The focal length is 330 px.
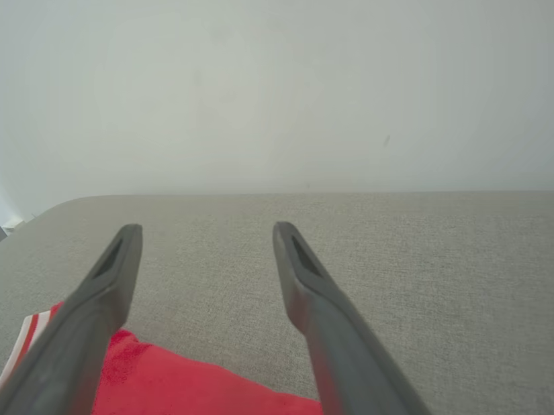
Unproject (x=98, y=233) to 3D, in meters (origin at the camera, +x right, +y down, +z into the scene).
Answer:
(-0.253, 0.036, 0.433)

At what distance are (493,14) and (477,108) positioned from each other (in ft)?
0.330

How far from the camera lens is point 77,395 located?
2.19 inches

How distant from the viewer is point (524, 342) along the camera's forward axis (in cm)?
19.4

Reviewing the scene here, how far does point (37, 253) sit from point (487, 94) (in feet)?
2.033

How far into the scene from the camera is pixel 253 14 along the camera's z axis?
0.459 m

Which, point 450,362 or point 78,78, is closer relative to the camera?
point 450,362

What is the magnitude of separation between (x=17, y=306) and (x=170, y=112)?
396 millimetres

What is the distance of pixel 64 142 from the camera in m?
0.696

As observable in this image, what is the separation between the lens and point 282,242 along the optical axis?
0.100 m

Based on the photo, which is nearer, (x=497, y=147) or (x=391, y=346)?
(x=391, y=346)

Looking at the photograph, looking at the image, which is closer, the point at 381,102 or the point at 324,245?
the point at 324,245

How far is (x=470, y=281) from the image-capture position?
24.0 centimetres

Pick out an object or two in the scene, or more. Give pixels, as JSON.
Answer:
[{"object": "red cloth", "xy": [192, 392]}]

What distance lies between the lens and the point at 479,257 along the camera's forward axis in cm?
25.9

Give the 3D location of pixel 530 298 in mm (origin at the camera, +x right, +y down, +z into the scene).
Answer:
(151, 55, 219)

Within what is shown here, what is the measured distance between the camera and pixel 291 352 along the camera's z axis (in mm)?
211

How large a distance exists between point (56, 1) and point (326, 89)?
0.494 metres
